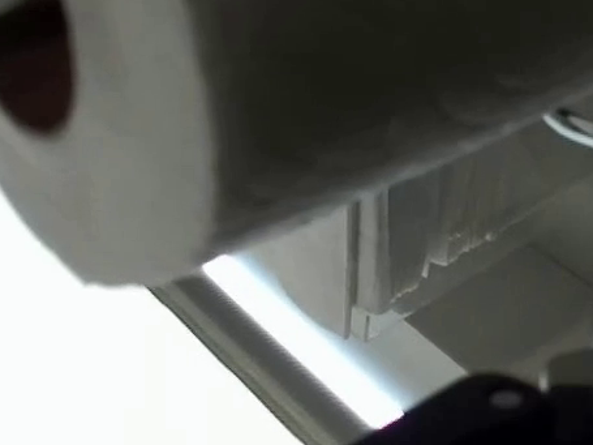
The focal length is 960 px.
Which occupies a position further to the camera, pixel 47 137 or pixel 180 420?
pixel 180 420

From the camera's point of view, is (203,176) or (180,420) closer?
(203,176)

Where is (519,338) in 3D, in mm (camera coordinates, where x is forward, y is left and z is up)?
(524, -125, -65)

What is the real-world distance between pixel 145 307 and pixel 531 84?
614 mm

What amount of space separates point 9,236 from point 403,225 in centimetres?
46.7

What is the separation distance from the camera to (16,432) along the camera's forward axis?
0.639 m

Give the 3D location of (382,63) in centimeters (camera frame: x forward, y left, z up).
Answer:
(9.6, -0.9, 1.6)

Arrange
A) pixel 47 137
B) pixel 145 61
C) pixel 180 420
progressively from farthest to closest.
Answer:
pixel 180 420 → pixel 47 137 → pixel 145 61

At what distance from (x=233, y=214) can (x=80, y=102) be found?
2.2 cm

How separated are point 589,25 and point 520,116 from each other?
16mm

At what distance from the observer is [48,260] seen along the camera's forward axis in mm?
755

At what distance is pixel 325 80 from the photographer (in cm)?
9.2

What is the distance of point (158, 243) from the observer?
105 mm

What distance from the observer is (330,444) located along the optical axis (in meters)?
0.600

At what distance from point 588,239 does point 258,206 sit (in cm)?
47.2

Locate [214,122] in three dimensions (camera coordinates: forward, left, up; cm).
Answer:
(8.6, 0.7, 0.9)

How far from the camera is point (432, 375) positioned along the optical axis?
0.537m

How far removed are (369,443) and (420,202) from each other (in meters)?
0.280

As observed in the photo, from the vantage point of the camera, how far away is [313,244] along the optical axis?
40.3 centimetres

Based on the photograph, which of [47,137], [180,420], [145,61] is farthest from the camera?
[180,420]

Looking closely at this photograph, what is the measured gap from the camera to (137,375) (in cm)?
66.5

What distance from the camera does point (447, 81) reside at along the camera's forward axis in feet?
0.343

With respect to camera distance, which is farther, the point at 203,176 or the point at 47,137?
the point at 47,137
